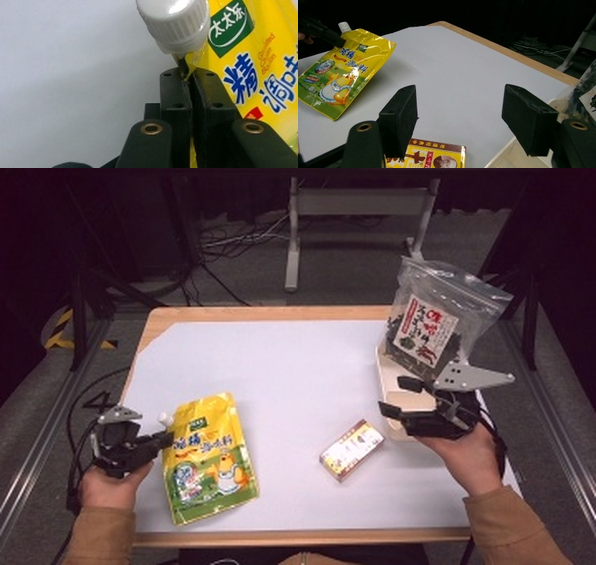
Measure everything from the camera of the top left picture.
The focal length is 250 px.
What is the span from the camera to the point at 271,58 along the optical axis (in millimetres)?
128

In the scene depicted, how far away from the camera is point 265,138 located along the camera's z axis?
69 mm

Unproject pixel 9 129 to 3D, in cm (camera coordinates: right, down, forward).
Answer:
(-8.2, 2.7, 15.4)

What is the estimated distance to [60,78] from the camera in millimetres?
174

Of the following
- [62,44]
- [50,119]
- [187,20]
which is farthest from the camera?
[62,44]

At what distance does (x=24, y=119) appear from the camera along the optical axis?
0.158m

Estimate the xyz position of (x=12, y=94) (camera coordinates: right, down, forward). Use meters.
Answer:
(-0.085, 0.007, 0.164)

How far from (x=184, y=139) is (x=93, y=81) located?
0.348ft

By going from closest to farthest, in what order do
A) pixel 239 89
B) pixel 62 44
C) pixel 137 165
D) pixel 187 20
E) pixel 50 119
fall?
1. pixel 137 165
2. pixel 187 20
3. pixel 239 89
4. pixel 50 119
5. pixel 62 44

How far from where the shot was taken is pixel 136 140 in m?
0.072

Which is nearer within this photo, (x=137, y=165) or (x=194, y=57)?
(x=137, y=165)

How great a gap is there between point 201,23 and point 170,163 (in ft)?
0.172

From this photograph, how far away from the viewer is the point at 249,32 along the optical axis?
0.119 m

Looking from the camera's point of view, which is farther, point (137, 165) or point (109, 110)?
point (109, 110)

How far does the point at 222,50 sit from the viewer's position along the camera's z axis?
4.36 inches

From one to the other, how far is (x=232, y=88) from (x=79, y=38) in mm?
123

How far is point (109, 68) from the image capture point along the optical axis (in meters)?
0.181

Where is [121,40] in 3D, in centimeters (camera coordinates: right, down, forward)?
(-2.0, -3.2, 19.4)

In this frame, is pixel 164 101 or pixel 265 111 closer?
pixel 164 101

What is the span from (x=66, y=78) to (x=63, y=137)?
41 millimetres

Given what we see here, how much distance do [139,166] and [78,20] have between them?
16.0 cm

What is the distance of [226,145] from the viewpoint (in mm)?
80
